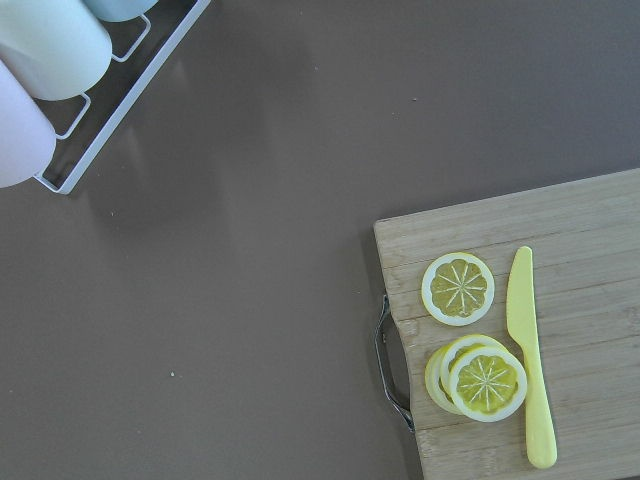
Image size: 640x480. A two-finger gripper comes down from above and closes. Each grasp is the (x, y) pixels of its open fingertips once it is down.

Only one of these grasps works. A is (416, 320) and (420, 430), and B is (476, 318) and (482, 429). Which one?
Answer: B

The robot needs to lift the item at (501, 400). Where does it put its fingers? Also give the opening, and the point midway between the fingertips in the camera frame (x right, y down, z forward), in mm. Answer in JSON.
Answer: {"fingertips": [[467, 424], [482, 324]], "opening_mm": 80, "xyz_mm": [123, 105, 371]}

